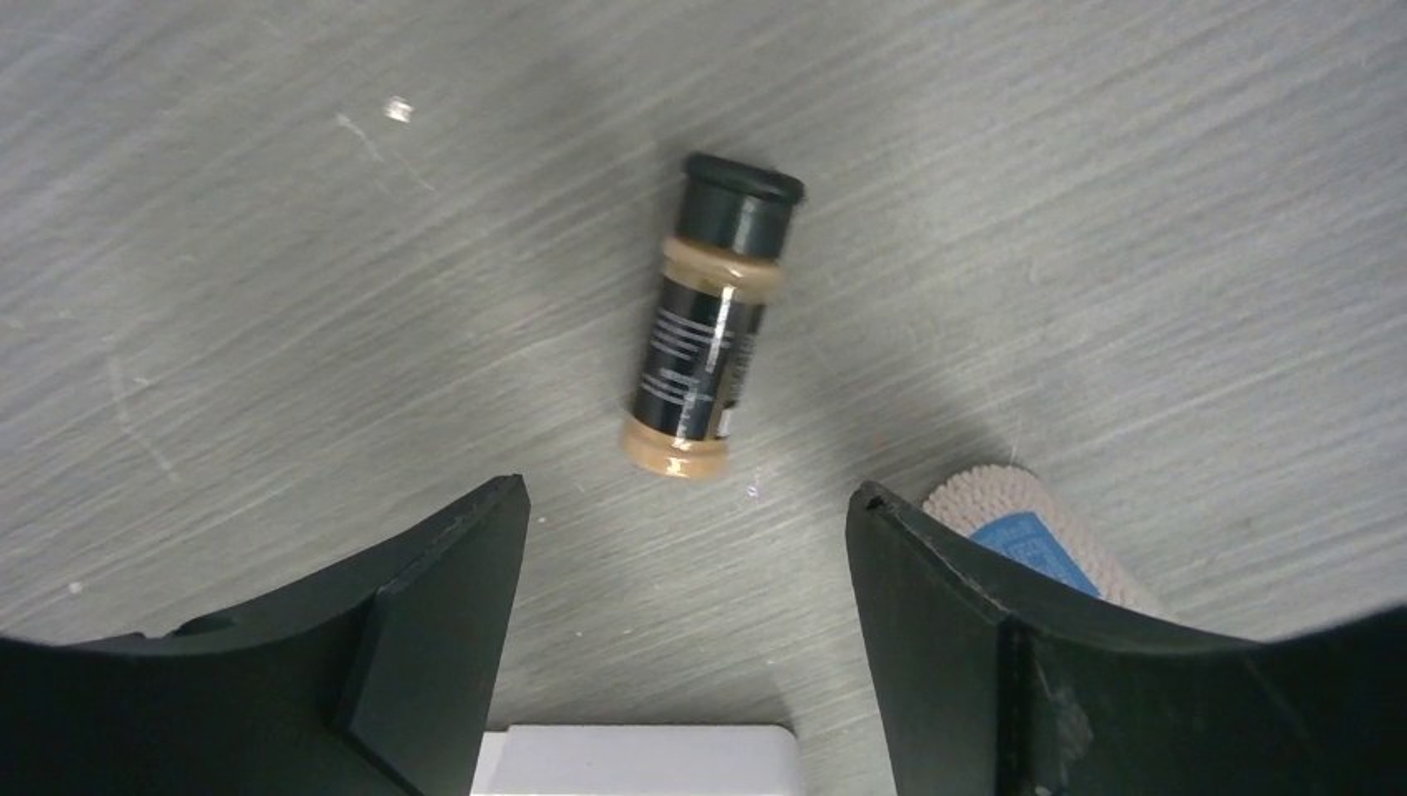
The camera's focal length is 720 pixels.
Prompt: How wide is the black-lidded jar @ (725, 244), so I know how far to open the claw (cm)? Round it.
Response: 3 centimeters

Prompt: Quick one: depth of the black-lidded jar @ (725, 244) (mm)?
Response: 222 millimeters

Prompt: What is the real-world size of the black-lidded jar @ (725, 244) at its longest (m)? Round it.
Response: 0.10 meters

